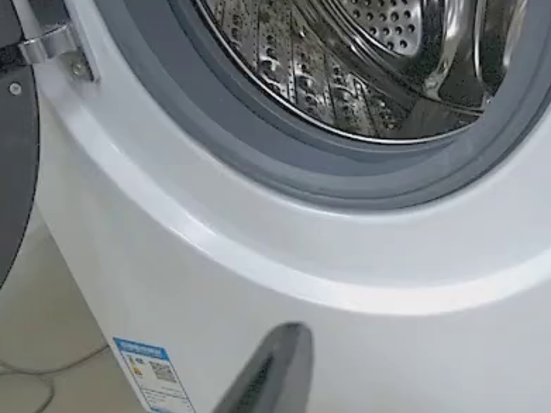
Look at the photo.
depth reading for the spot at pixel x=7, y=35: 21.0 inches
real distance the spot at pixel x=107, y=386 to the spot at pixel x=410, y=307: 20.6 inches
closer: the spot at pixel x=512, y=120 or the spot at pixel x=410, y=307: the spot at pixel x=512, y=120
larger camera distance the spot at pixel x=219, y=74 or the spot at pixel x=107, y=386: the spot at pixel x=107, y=386
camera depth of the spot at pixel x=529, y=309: 17.4 inches
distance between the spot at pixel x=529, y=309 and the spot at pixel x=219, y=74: 11.9 inches
